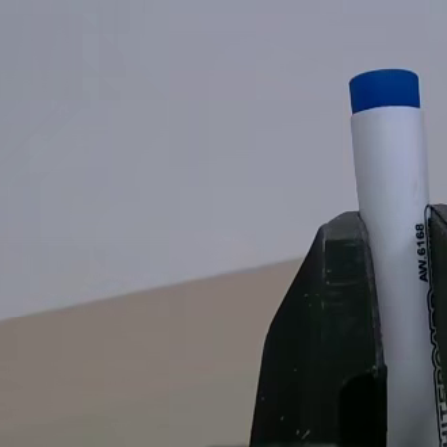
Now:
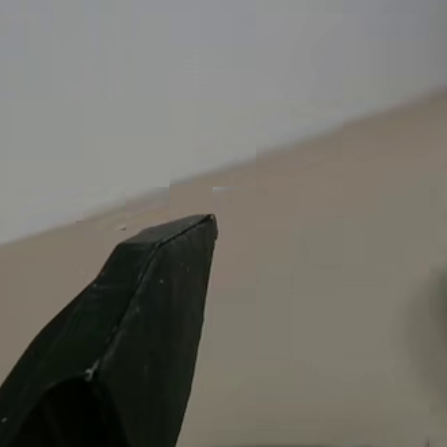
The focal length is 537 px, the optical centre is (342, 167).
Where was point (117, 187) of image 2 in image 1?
hidden
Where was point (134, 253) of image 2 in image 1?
on the gripper
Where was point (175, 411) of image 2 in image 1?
on the gripper
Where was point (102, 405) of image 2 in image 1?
on the gripper
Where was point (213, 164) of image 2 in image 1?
hidden
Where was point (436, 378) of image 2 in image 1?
out of view
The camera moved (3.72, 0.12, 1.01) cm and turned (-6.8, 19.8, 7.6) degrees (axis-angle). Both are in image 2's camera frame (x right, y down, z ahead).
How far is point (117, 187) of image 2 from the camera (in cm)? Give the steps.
In image 1: hidden, so can't triangulate
Depth ~ 57.7 cm
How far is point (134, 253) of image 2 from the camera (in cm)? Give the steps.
In image 1: it moves with the camera, so can't triangulate
Depth ~ 7.8 cm
